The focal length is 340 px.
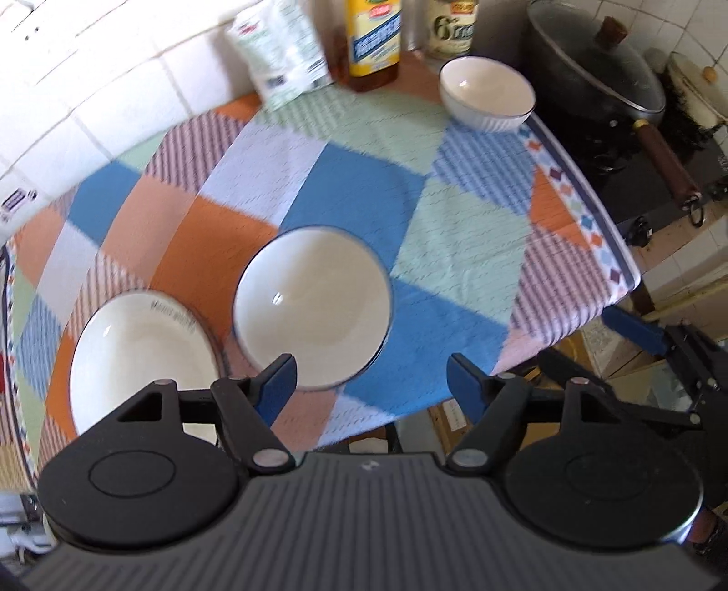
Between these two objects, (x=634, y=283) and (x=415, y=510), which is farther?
(x=634, y=283)

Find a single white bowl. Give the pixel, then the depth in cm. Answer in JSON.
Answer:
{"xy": [485, 92], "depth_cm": 36.4}

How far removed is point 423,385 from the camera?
0.29 m

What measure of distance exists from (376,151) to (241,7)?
0.25 m

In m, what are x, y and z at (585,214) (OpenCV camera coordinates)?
(0.259, -0.082, 0.339)

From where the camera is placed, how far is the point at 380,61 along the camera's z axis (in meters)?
0.36

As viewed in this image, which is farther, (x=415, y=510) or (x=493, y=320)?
(x=493, y=320)

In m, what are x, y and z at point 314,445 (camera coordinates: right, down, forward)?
(-0.048, 0.144, 0.276)

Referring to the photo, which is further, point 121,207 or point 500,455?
point 121,207

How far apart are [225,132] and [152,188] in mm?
122

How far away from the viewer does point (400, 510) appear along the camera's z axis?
0.155ft

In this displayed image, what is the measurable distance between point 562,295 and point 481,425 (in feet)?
0.97

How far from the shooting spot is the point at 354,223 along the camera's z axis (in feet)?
1.12

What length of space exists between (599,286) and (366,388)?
272mm

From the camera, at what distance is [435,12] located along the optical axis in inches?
12.56

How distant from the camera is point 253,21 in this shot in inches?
11.34

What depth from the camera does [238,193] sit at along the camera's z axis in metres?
0.36

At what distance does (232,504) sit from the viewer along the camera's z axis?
0.05 meters
